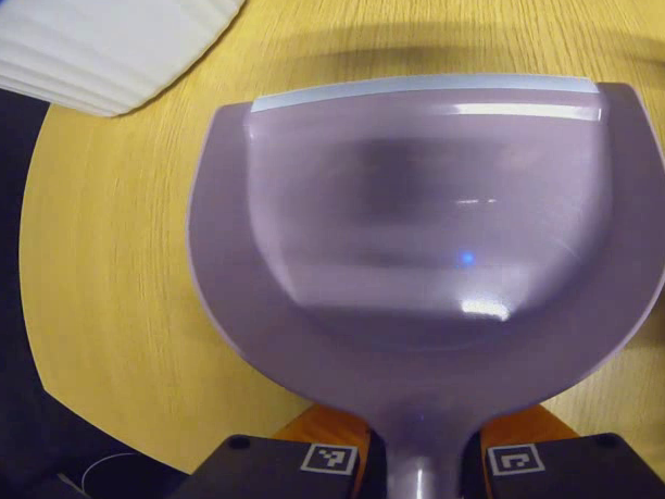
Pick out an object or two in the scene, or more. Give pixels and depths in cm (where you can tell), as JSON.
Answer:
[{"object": "white ribbed garbage bin", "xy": [109, 11]}, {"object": "pale lilac dustpan", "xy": [430, 228], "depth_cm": 13.9}]

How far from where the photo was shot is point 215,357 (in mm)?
189

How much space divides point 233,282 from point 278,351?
0.124 ft

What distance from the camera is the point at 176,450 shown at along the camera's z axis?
0.210 meters

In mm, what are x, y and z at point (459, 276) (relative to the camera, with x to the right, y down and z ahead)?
(51, 13, 134)

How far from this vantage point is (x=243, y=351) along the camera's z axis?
0.119m

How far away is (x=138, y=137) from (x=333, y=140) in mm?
168

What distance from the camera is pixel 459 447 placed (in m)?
0.086

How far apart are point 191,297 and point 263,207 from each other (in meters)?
0.083

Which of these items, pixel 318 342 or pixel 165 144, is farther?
pixel 165 144

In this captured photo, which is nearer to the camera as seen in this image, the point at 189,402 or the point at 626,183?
the point at 626,183

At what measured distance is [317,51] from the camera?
0.561 feet

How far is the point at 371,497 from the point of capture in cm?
6.7

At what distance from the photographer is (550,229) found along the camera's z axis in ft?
0.398

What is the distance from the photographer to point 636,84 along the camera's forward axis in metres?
0.111

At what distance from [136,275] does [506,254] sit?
0.743 feet

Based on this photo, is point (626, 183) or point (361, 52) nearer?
point (626, 183)

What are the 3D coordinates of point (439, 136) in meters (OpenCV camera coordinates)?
(0.043, -0.055, 0.134)
